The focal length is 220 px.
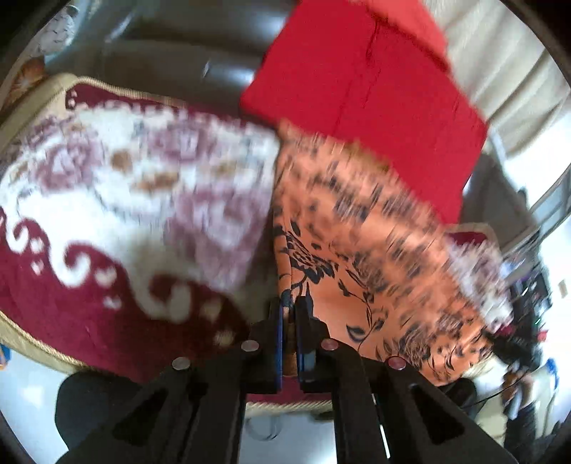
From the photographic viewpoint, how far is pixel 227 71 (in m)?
0.381

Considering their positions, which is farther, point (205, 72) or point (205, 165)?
point (205, 72)

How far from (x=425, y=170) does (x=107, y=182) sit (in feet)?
2.650

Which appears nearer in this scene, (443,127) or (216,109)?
(216,109)

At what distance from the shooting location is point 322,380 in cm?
6.4

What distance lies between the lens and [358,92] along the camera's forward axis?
1.503ft

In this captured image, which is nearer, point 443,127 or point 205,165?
point 205,165

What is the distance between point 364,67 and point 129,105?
1.911ft

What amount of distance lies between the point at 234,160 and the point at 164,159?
0.370 ft

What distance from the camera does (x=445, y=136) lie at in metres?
0.541

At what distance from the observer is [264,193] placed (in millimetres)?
312

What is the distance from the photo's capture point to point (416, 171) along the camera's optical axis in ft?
1.920

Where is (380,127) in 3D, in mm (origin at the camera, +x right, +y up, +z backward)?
(269, 328, -512)

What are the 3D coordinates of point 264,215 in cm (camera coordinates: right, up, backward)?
(-2.6, 3.8, -29.1)

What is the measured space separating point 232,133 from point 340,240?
28.7 cm

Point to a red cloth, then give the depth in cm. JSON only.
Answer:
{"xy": [364, 93], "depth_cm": 46.0}

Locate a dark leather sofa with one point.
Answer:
[171,54]

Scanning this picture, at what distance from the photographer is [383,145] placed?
53.7 centimetres

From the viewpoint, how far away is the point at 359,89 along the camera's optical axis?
0.453 metres
